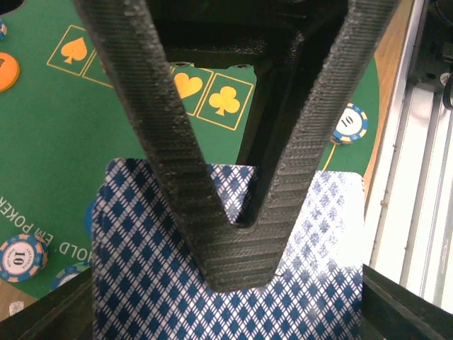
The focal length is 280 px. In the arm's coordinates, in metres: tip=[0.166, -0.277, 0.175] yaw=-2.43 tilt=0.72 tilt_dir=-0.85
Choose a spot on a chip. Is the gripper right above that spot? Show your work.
Chip: pixel (24, 255)
Going straight down, the gripper lands at: (227, 272)
Gap right in the image ≈ -0.181 m
Gap up in the image ≈ 0.004 m
Image right, in the arm's axes = (cos(yaw), sin(yaw)) = (cos(-2.43), sin(-2.43)) = (-0.757, -0.653)
Image up, in the arm's axes = (-sin(yaw), cos(yaw)) = (0.653, -0.757)
Move = gap right × image right + gap up × image up = -0.181 × (-0.757, -0.653) + 0.004 × (0.653, -0.757) = (0.140, 0.115) m
Goal = tip + move = (0.166, -0.277) + (0.140, 0.115) = (0.306, -0.162) m
Distance to move = √(0.140² + 0.115²) = 0.181 m
Lined up (within 0.02 m)? 0.181 ≥ 0.02, so no
